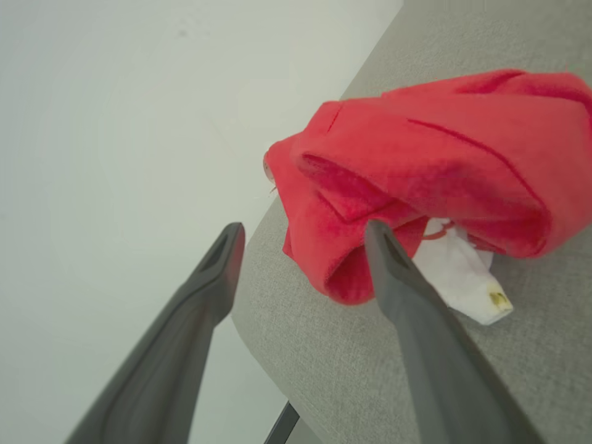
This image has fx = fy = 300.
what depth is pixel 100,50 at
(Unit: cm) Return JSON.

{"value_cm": 36.1}

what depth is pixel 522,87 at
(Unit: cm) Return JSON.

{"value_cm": 15.8}

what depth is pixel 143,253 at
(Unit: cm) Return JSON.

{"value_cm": 44.6}

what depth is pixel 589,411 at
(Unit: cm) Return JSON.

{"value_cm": 12.6}

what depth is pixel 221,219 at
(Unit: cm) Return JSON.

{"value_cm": 50.1}

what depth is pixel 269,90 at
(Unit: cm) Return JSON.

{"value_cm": 50.0}

